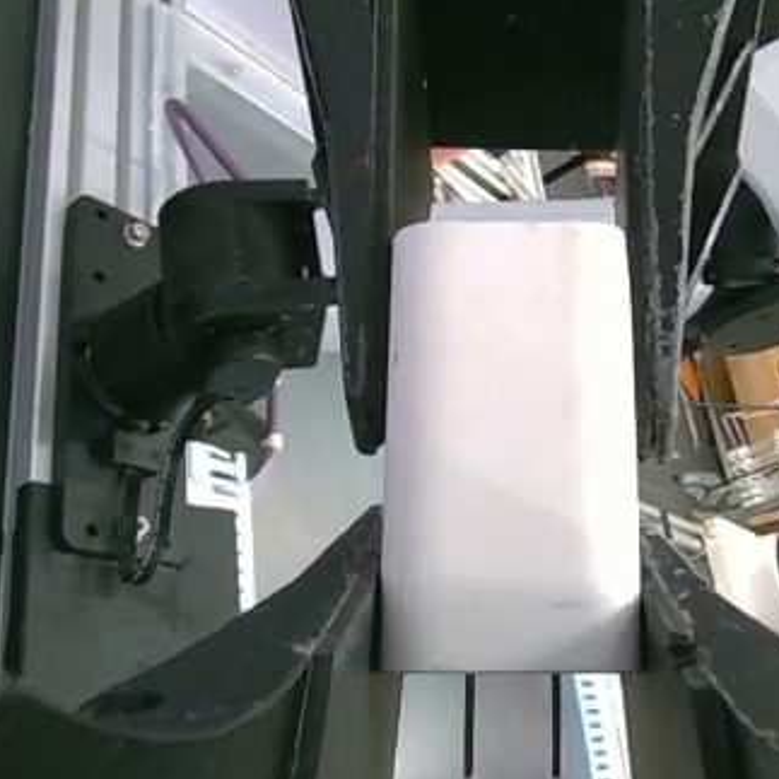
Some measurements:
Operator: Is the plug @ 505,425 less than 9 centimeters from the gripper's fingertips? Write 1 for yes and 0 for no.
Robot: 1
